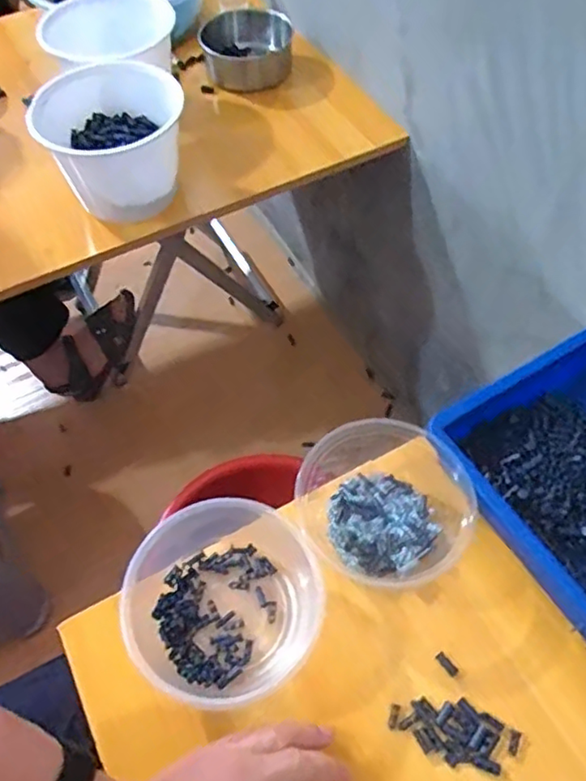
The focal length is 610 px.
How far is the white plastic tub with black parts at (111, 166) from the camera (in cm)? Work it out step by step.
Edges: (104, 62), (105, 222)
True size ≈ 19.5 cm
Size in pixels = √((105 − 104)² + (222 − 62)²) = 160 px
Depth = focal length × true size ÷ size in pixels = 610 × 19.5 ÷ 160 = 74.3 cm
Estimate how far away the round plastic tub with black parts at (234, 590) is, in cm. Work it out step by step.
Edges: (221, 498), (221, 711)
True size ≈ 16.2 cm
Size in pixels = 711 − 498 = 213 px
Depth = focal length × true size ÷ size in pixels = 610 × 16.2 ÷ 213 = 46.4 cm
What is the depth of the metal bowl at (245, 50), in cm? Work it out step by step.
Edges: (197, 39), (292, 39)
True size ≈ 14.3 cm
Size in pixels = 292 − 197 = 95 px
Depth = focal length × true size ÷ size in pixels = 610 × 14.3 ÷ 95 = 91.8 cm
